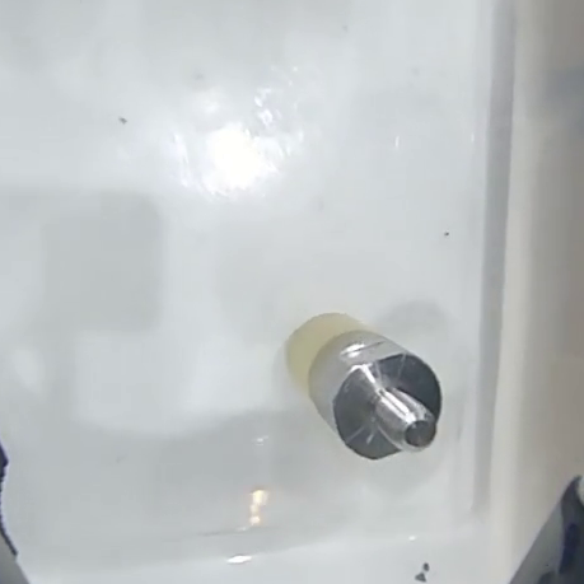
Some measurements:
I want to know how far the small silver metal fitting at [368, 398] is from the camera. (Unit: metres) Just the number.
0.128
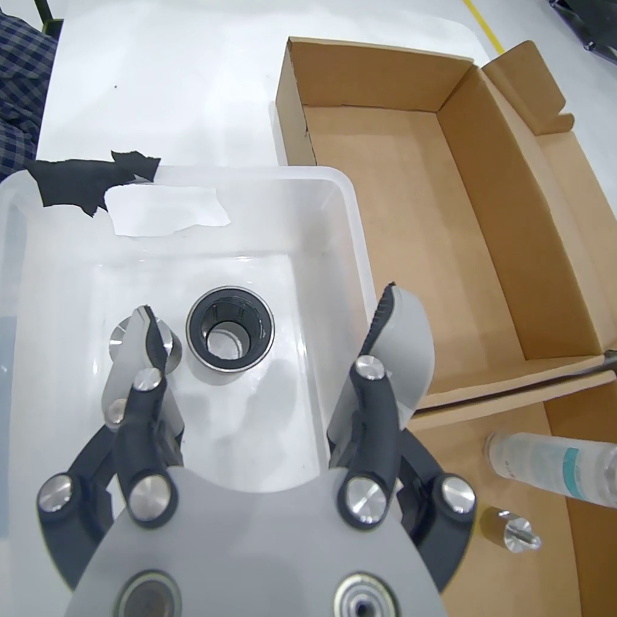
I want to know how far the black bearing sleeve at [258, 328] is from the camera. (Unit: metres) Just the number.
0.174
